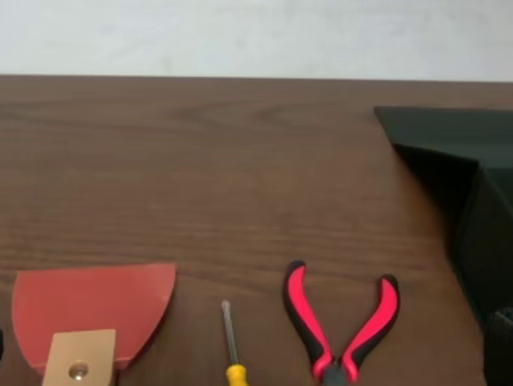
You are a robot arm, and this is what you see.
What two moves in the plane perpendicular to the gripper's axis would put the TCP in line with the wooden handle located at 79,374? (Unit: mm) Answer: left 86 and down 143
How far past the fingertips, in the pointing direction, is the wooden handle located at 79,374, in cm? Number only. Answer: 11.0
